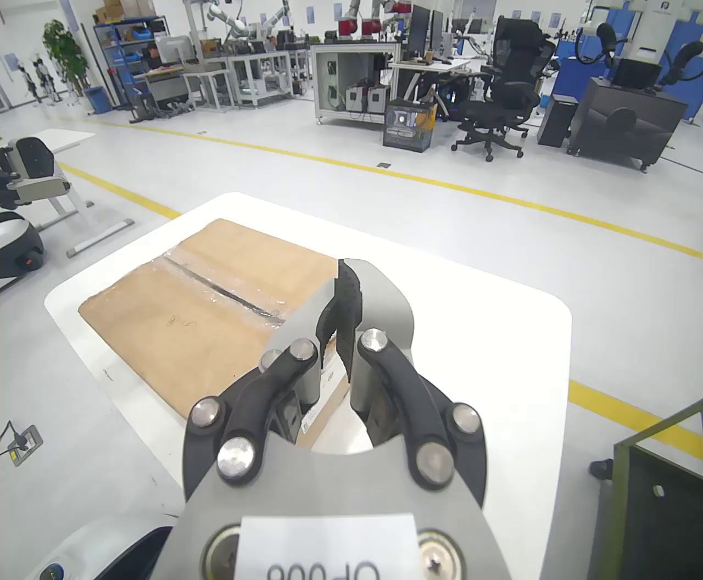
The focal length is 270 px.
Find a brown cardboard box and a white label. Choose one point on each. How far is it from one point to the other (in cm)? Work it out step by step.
Brown cardboard box: pixel (182, 335), depth ≈ 28.2 cm
White label: pixel (362, 546), depth ≈ 4.7 cm
Difference across the image ≈ 17.4 cm
Depth difference = 28.2 − 4.7 = 23.5 cm
Straight-line distance = √(difference across the image² + depth difference²) = √(17.4² + 23.5²) = 29.2 cm
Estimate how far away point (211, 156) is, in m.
2.85
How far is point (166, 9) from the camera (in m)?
4.25
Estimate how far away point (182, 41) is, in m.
4.14
